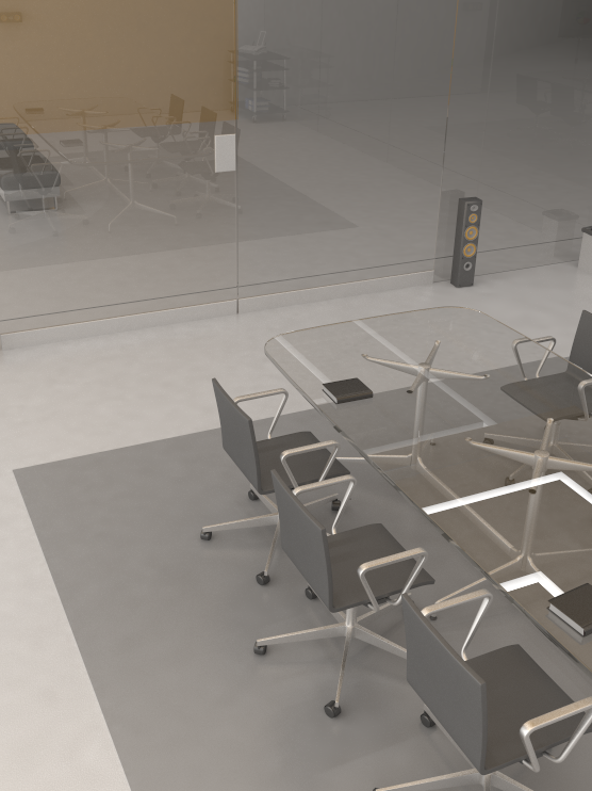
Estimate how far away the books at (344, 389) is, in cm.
430.1
